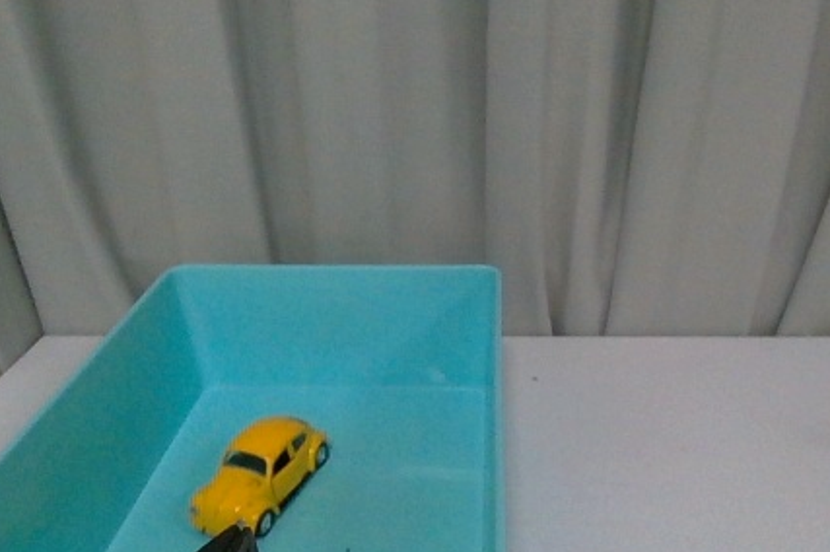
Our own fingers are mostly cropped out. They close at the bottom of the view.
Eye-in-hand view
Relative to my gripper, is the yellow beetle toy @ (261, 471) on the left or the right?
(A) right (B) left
(B) left
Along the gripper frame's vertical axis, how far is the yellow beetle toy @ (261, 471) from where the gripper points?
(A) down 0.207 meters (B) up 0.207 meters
(A) down 0.207 meters
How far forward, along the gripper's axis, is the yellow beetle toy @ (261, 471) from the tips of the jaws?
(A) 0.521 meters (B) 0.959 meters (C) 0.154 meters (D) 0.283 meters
(D) 0.283 meters
